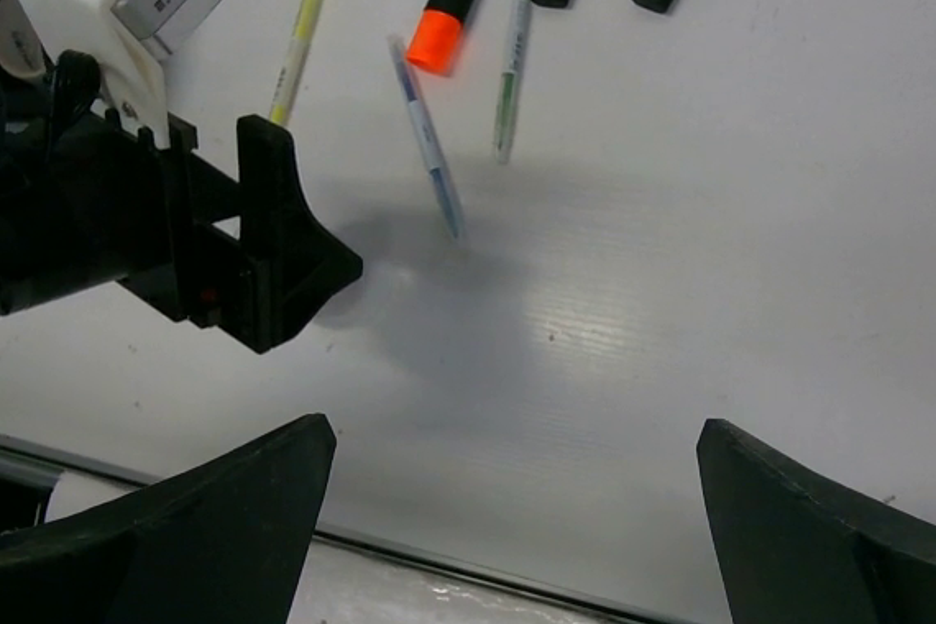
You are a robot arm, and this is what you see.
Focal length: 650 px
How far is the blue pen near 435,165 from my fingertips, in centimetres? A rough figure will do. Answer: 28
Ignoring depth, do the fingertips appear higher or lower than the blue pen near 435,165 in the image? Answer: lower
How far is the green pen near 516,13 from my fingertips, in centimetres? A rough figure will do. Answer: 33
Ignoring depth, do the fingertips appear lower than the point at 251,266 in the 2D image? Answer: yes
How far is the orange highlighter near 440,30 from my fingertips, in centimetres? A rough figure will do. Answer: 33
